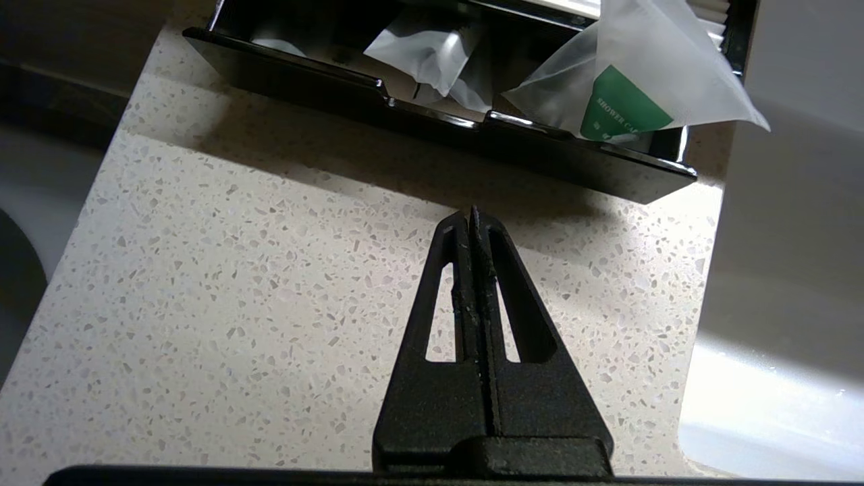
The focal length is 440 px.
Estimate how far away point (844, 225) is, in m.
0.360
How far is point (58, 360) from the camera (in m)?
0.211
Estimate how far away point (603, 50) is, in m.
0.146
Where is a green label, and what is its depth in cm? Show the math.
Location: (632, 88)
Opposite edges: (598, 140), (641, 91)
Apparent size = √((641 − 598)² + (140 − 91)²) = 65 px
Physical size ≈ 2.2 cm
Depth = focal length × physical size / apparent size = 440 × 2.2 / 65 = 14.9 cm
